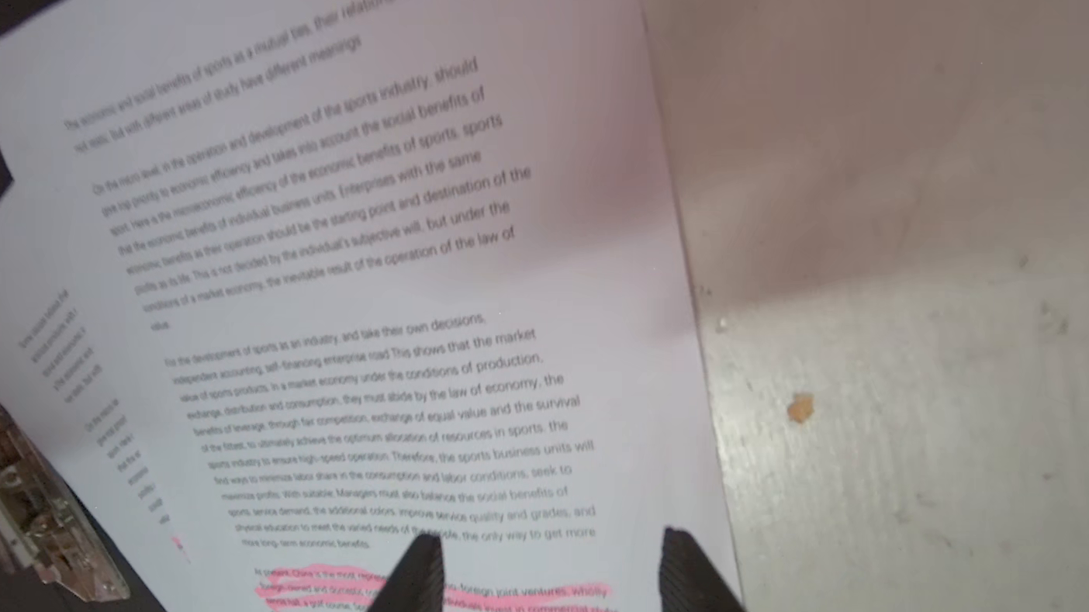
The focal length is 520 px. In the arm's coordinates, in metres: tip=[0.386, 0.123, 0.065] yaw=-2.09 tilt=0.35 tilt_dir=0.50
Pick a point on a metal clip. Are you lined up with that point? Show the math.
Metal clip: at (16, 497)
Spot straight below the gripper: (597, 405)
Offset right in the image ~ -0.253 m
Offset up in the image ~ -0.081 m
Image right, in the arm's axes = (cos(yaw), sin(yaw)) = (cos(-2.09), sin(-2.09)) = (-0.496, -0.868)
Image up, in the arm's axes = (-sin(yaw), cos(yaw)) = (0.868, -0.496)
Move = offset right * image right + offset up * image up = -0.253 * (-0.496, -0.868) + (-0.081) * (0.868, -0.496) = (0.055, 0.260) m
New position = tip + move = (0.386, 0.123) + (0.055, 0.260) = (0.441, 0.383) m
Length of the move = sqrt(0.055**2 + 0.260**2) = 0.266 m
Lined up (within 0.02 m)? 0.266 >= 0.02, so no
